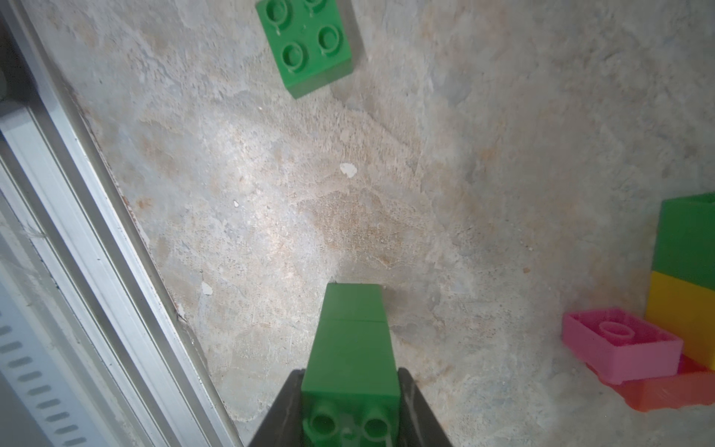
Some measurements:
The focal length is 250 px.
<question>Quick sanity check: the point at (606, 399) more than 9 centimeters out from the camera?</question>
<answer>Yep</answer>
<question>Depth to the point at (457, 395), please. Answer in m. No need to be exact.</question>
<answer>Relative to the camera, the point at (457, 395) sits at a depth of 0.17 meters.</answer>
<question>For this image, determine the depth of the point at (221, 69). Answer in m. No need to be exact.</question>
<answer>The point at (221, 69) sits 0.13 meters from the camera.</answer>
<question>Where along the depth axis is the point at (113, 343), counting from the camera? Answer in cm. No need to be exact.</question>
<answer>From where the picture was taken, the point at (113, 343) is about 17 centimeters away.</answer>
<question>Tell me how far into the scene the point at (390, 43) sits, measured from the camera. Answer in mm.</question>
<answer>The camera sees the point at (390, 43) at a depth of 124 millimeters.</answer>
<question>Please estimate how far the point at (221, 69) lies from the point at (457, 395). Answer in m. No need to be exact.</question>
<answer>The estimated distance from the point at (457, 395) to the point at (221, 69) is 0.23 meters.</answer>
